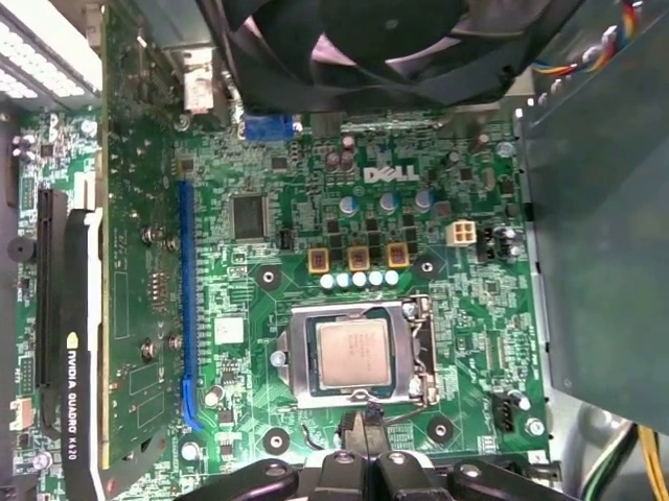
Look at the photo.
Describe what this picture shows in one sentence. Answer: It shows the inside of a Dell desktop computer from above, with a green motherboard, an exposed processor, a black fan, an NVIDIA Quadro K420 card on the left and a gripper at the bottom edge.
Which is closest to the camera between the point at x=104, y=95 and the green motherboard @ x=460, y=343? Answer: the point at x=104, y=95
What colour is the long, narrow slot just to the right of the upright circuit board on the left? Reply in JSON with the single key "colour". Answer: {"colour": "blue"}
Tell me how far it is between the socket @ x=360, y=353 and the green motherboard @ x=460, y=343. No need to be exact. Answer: roughly 48 millimetres
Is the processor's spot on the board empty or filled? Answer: It is filled, with a square metal-topped chip sitting in it.
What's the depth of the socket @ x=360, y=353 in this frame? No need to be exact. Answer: roughly 187 millimetres
